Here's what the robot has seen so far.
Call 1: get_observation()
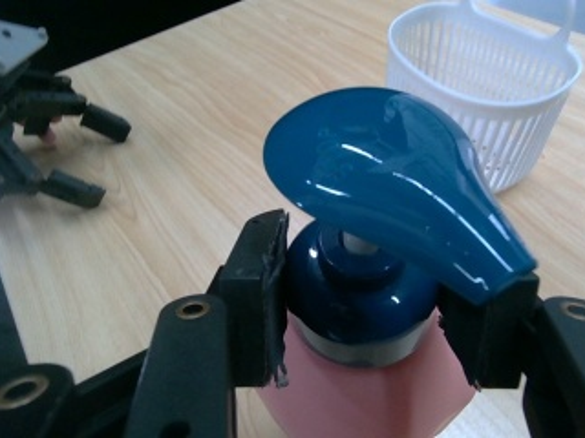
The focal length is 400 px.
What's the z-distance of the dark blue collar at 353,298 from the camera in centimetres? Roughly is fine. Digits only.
8
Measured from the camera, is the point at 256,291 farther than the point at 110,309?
no
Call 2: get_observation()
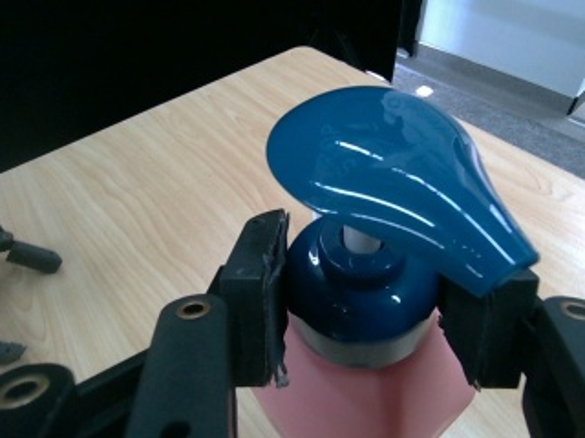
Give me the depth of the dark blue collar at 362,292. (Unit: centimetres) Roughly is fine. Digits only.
8
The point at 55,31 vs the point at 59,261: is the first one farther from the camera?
yes
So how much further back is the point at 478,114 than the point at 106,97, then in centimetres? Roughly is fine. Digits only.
40
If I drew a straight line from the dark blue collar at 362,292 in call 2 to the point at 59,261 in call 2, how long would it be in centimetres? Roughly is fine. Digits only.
37
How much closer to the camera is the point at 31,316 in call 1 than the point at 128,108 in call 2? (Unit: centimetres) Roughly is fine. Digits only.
90
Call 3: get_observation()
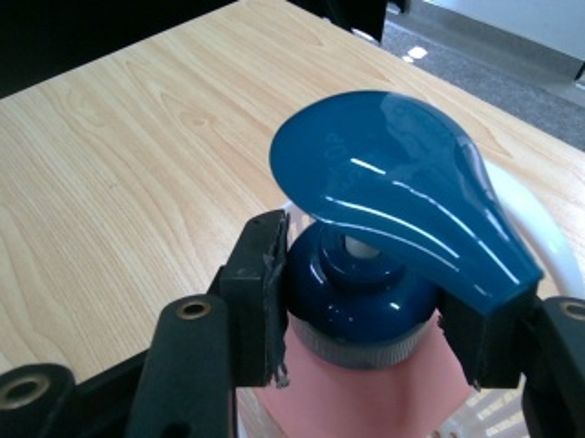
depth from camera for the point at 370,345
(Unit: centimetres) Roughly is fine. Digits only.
8
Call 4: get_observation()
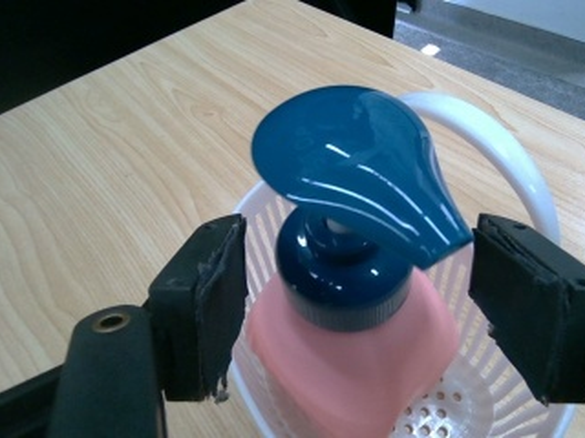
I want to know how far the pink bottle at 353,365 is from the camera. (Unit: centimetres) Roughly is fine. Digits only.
12
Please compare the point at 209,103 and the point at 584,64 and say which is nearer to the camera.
point at 209,103
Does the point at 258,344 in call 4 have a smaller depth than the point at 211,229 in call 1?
yes
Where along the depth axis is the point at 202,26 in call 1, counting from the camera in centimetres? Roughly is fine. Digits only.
55
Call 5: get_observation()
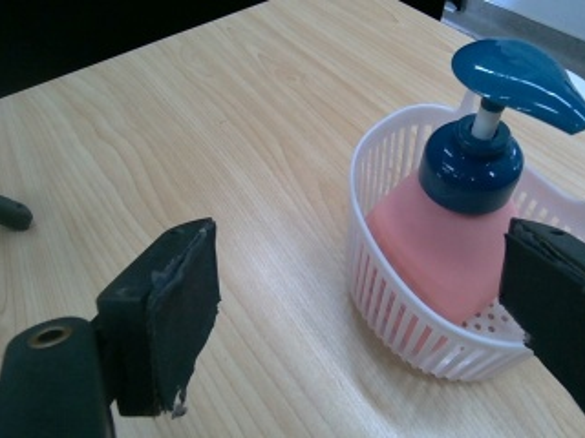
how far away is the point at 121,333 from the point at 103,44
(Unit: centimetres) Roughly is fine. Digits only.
101
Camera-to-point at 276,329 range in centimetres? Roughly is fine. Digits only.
25
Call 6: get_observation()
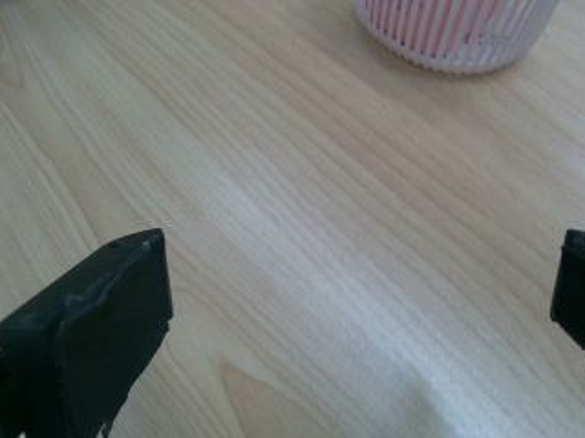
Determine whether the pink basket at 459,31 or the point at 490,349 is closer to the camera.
point at 490,349
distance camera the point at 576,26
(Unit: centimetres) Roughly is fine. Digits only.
26
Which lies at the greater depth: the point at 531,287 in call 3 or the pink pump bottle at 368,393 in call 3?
pink pump bottle at 368,393 in call 3
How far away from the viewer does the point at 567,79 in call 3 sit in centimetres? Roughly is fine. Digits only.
132
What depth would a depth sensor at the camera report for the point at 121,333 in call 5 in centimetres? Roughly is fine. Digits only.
7
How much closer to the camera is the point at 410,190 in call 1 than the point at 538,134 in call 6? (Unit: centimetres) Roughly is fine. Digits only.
14
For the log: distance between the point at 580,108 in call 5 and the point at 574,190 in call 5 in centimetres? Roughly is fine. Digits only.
24
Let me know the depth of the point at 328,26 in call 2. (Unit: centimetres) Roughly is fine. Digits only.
145
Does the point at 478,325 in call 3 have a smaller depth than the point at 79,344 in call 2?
yes
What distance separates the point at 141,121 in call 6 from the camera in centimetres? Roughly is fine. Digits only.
23
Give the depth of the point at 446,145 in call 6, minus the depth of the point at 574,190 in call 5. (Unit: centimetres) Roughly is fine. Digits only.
-9
